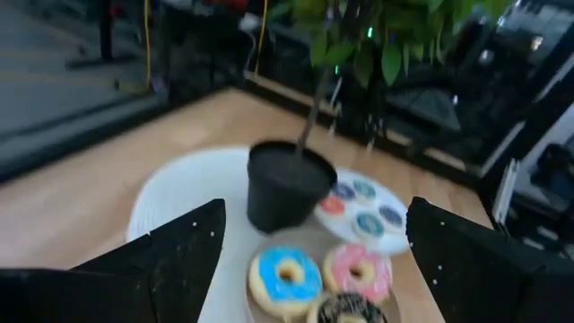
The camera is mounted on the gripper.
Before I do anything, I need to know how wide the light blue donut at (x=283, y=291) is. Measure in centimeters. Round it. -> I'd estimate 7 cm.
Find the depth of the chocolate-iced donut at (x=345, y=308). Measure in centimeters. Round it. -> The chocolate-iced donut at (x=345, y=308) sits about 29 cm away.
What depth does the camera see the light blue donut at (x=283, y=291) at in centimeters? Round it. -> The depth is 30 cm.
